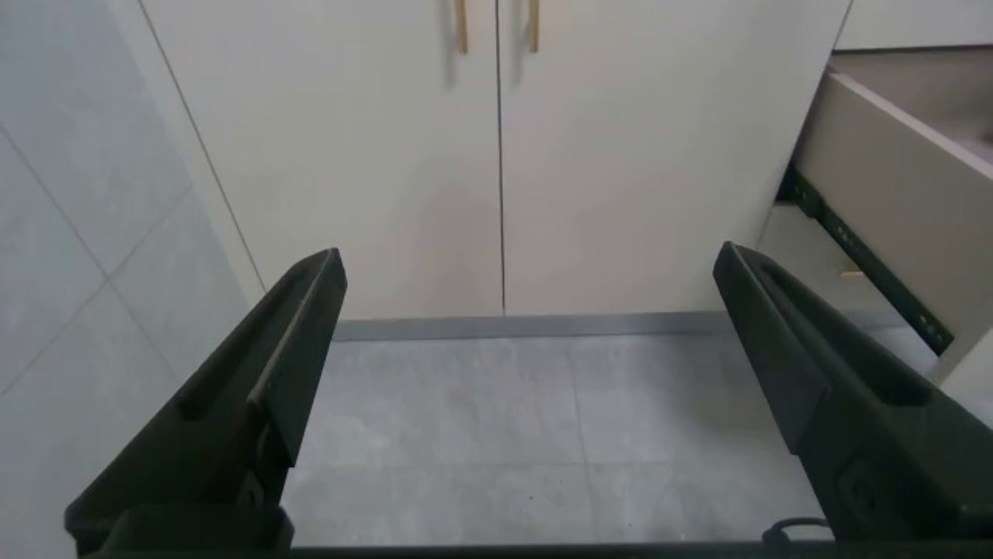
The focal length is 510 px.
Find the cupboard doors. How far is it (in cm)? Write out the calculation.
Location: (464, 156)
Opposite edges: (210, 159), (498, 159)
Span in the image = 498 − 210 = 288 px
Physical span ≈ 39.3 cm
Distance from the camera = focal length × physical span ÷ span in the image = 510 × 39.3 ÷ 288 = 69.6 cm
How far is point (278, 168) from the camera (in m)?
0.70
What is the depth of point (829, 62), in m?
0.62
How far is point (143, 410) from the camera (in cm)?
57.9
